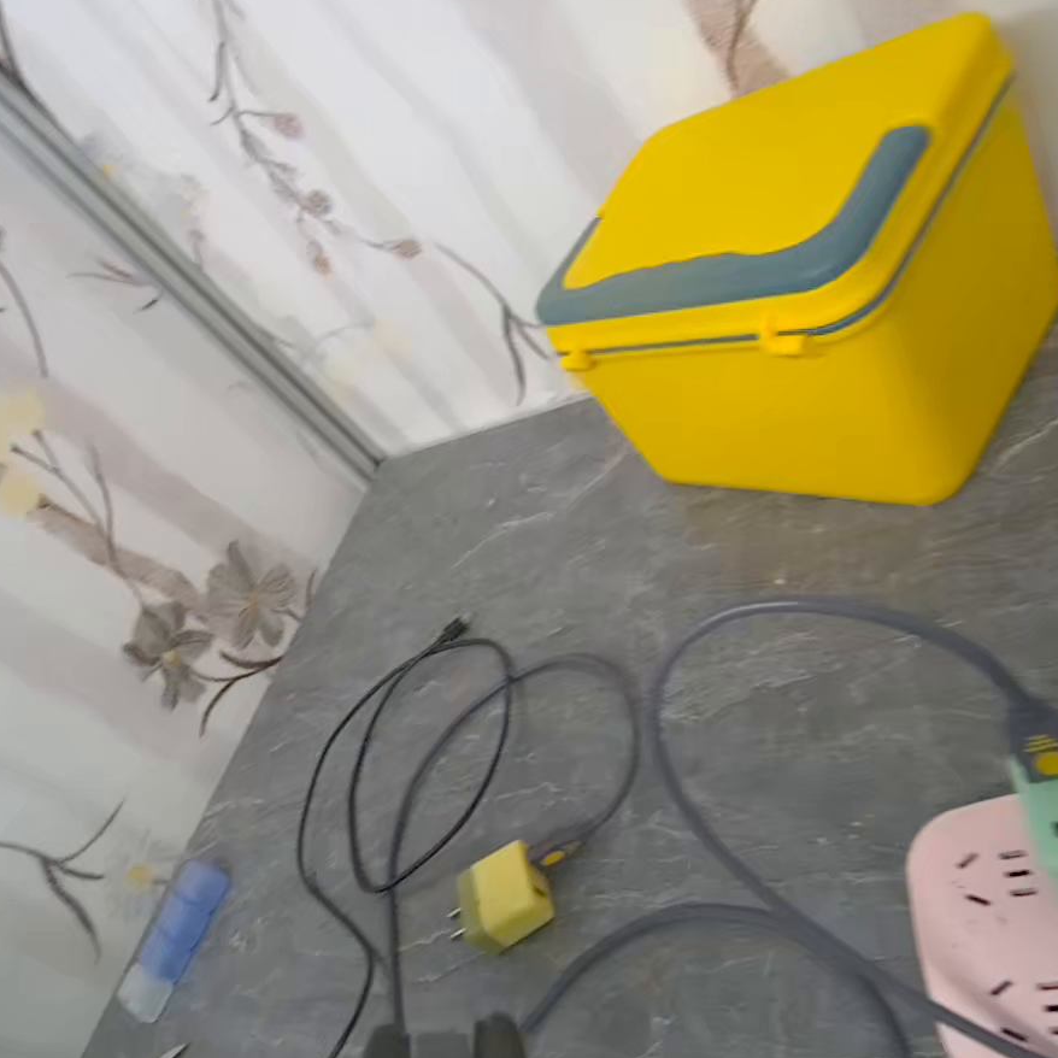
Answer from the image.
How wide is the yellow charger cube at <504, 891> where the fingers would close on it? No need to be exact.
My estimate is 5cm.

What's the distance from my viewpoint to the yellow charger cube at <504, 891>? No need to be exact.
That's 44cm.

